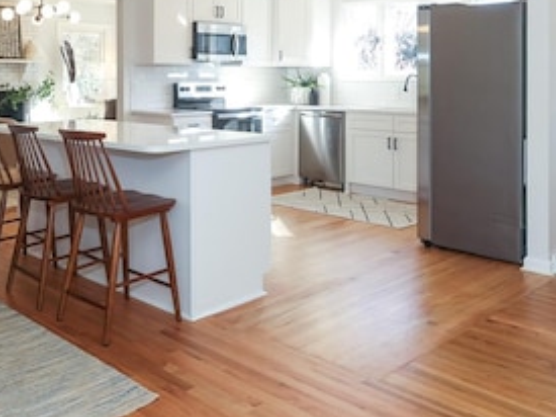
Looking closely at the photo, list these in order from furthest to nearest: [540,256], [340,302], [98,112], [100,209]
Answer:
[98,112], [540,256], [340,302], [100,209]

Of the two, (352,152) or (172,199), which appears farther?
(352,152)

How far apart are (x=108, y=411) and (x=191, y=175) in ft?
3.91

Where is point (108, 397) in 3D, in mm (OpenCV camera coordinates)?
(-653, 712, 2464)

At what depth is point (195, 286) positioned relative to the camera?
326 centimetres

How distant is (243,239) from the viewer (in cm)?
350

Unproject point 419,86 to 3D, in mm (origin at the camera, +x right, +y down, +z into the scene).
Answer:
(1004, -906, 4844)

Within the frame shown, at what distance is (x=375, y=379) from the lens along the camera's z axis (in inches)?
108

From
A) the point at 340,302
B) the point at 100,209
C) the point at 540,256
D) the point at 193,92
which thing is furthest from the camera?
the point at 193,92

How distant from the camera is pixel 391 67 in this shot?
7.23 metres

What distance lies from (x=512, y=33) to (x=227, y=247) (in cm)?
235

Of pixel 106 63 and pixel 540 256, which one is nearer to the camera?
pixel 540 256

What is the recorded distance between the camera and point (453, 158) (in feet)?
15.4

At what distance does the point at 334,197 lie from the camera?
6.70 metres

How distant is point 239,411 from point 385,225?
3.32 m

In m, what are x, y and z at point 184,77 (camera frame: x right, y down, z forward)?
(-0.99, -1.38, 6.64)

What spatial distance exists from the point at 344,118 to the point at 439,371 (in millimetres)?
4259

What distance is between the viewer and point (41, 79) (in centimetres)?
759

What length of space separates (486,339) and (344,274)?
107 cm

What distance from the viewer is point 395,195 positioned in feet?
21.9

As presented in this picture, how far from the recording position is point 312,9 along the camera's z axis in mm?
7227

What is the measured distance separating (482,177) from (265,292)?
5.91 feet

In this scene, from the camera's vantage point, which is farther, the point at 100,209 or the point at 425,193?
the point at 425,193
